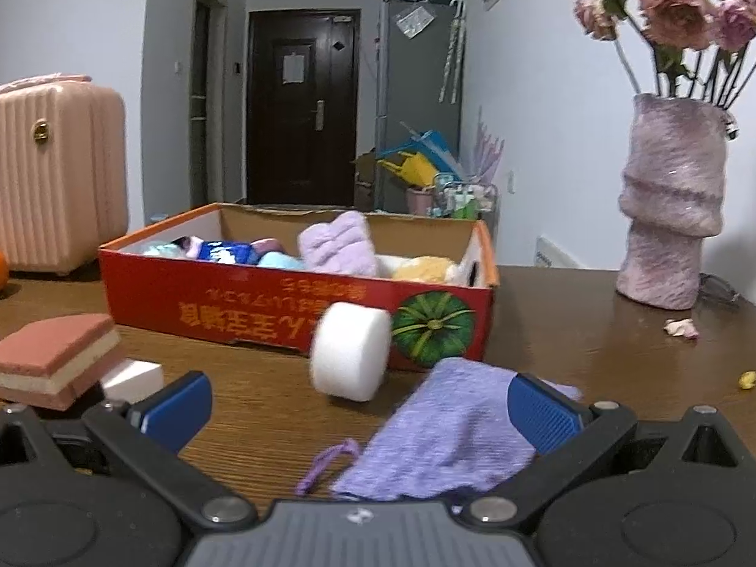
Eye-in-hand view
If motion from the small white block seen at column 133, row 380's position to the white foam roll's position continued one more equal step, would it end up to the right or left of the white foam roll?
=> right
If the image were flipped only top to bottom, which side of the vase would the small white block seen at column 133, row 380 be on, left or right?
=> left
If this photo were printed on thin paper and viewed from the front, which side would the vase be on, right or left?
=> right
